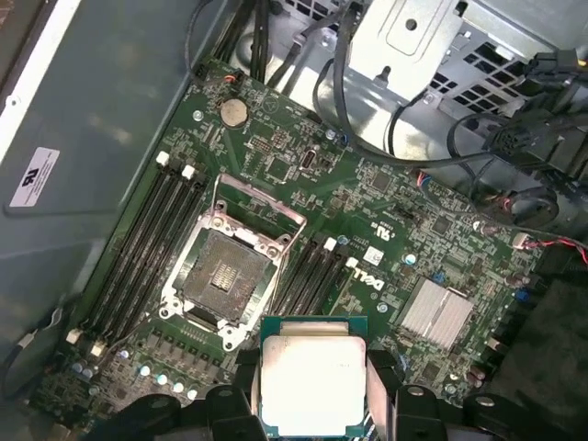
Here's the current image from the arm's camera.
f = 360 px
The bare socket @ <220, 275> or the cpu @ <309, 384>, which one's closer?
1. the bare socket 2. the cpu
2.
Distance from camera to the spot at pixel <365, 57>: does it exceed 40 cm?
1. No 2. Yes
1.
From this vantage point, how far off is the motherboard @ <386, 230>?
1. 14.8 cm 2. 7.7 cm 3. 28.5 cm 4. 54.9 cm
3.
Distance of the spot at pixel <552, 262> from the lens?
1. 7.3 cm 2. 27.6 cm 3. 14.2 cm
2.
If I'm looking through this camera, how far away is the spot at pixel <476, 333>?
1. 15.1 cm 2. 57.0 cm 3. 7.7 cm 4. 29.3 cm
4.
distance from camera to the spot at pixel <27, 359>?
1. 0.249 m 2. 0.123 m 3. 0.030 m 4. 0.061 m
1.
